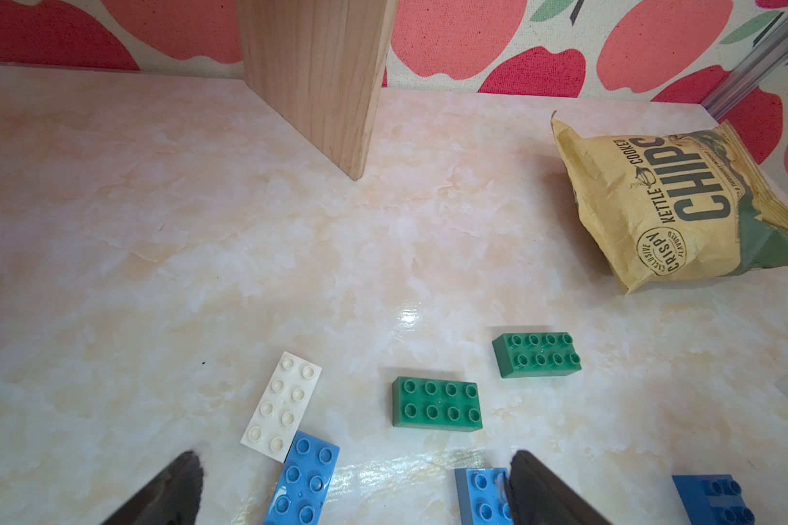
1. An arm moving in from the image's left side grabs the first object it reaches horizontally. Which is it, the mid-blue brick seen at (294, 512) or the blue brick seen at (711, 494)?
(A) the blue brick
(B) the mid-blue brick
B
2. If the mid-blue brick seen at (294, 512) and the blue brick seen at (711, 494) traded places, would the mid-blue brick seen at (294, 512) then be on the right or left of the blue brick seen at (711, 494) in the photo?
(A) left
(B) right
B
